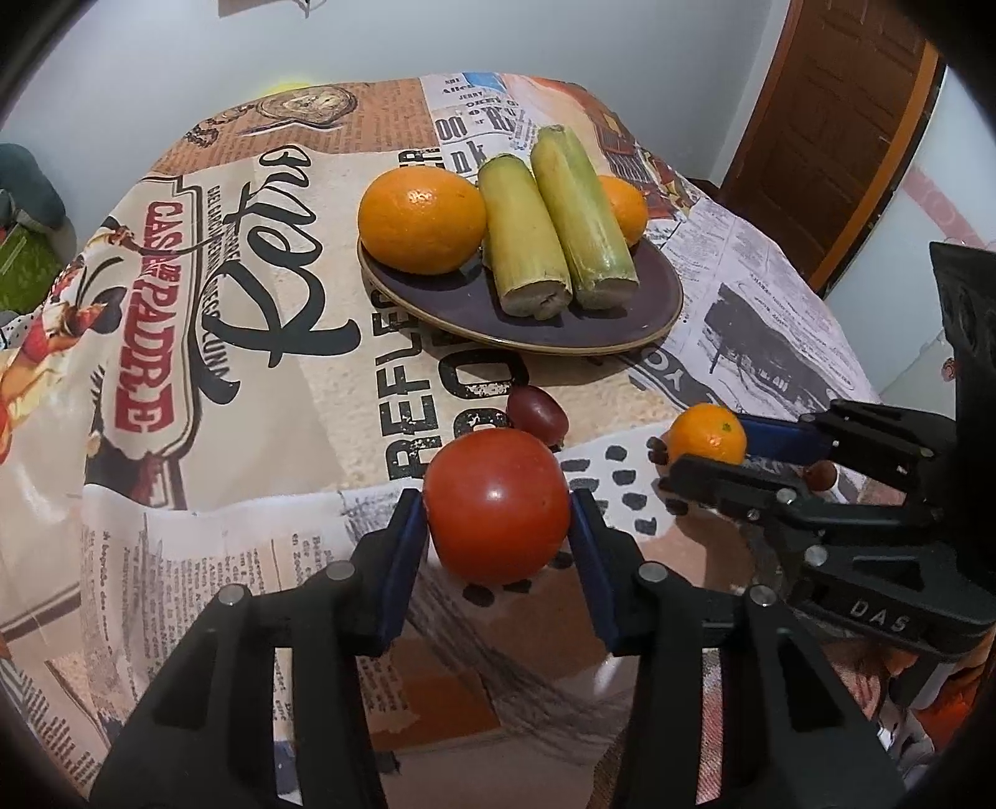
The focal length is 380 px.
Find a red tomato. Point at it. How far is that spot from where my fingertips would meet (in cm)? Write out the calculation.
Where the fingertips would meet: at (498, 500), depth ≈ 13.1 cm
Red tomato: at (496, 487), depth ≈ 10.1 cm
Forward = object depth - fingertip depth = 10.1 - 13.1 = -3.0 cm
Right of the fingertips ≈ -0.1 cm
Down from the fingertips ≈ -1.2 cm
Straight-line distance = √(forward² + right² + down²) = √((-3.0)² + (-0.1)² + (-1.2)²) = 3.2 cm
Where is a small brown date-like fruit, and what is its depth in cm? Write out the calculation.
Location: (534, 411)
Opposite edges: (508, 397), (567, 430)
Apparent span = √((567 - 508)² + (430 - 397)²) = 68 px
Actual span ≈ 2.8 cm
Depth = focal length · actual span / apparent span = 380 · 2.8 / 68 = 15.6 cm
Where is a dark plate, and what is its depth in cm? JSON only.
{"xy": [454, 302], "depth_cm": 18.4}
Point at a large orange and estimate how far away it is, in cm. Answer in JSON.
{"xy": [420, 220], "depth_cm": 16.0}
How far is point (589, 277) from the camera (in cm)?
17.4
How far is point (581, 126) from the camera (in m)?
0.35
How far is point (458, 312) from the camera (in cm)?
17.5
